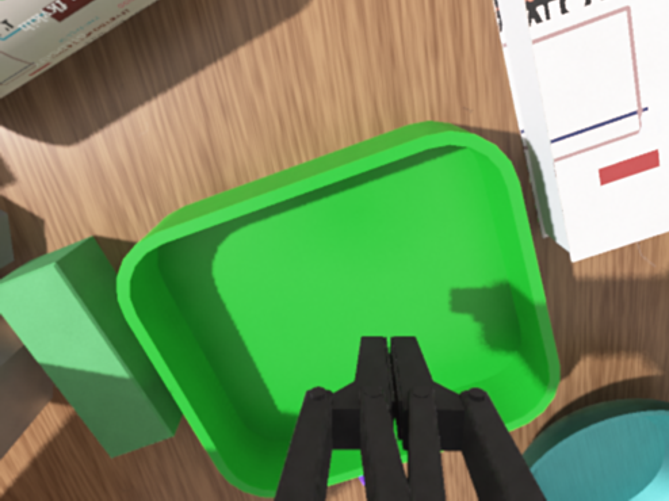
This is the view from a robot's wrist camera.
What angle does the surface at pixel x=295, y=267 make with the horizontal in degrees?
0 deg.

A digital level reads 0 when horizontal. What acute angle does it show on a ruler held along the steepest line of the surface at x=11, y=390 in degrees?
90 deg.

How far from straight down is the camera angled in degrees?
22 deg.

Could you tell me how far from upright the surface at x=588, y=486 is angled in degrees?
90 deg.

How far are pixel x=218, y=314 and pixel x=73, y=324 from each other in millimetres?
59mm.

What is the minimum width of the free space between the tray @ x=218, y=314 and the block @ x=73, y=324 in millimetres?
12mm.

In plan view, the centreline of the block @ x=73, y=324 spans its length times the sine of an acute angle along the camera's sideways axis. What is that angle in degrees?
20 deg.

